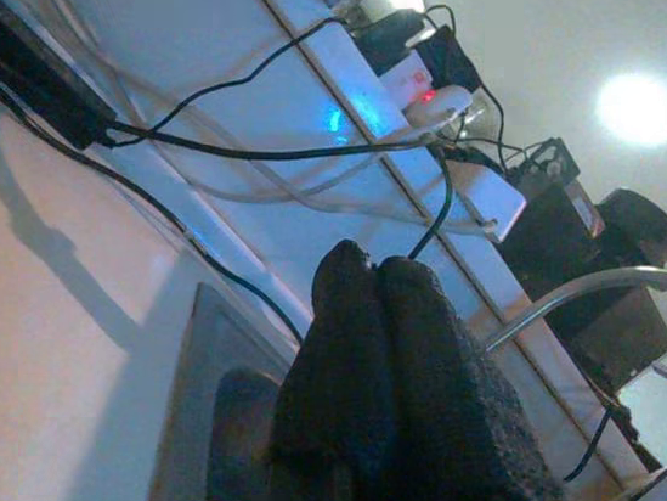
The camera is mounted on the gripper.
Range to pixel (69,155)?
It's about 13.8 inches away.
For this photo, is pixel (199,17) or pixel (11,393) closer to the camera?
Pixel (11,393) is in front.
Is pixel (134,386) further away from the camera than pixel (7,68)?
no
